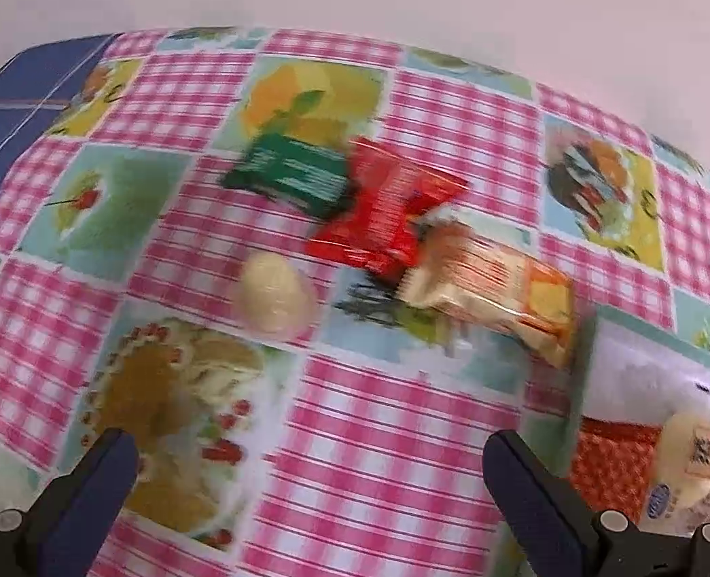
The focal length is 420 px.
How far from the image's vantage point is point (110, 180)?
0.275 meters

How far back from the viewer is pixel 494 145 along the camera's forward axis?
0.294 metres

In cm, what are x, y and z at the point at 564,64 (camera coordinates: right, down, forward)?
(19.5, -20.3, 30.5)

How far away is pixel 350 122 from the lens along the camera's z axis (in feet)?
0.980

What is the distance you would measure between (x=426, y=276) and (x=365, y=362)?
5.6 centimetres

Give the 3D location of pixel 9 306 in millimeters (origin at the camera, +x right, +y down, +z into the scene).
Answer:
(-244, 9, 223)

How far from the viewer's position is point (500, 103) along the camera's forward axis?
31.0 cm

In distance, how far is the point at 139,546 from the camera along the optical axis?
16.7cm

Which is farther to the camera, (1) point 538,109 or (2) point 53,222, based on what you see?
(1) point 538,109

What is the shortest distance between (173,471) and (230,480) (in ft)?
0.105

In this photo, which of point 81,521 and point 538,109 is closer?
point 81,521

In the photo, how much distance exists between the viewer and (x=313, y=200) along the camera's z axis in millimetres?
242

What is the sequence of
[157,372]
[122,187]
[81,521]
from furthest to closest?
[122,187]
[157,372]
[81,521]

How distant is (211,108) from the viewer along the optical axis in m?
0.309

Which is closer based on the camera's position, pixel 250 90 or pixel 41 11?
pixel 250 90

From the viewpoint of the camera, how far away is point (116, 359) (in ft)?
0.701

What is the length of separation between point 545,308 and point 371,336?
9.6cm

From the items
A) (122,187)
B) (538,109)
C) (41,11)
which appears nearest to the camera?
(122,187)

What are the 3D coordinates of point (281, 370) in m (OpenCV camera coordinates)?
(-0.039, 0.043, 0.218)

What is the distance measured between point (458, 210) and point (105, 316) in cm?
23.8

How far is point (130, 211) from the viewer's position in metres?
0.263

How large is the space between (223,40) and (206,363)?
0.315 metres

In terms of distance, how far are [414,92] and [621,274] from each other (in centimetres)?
21.0
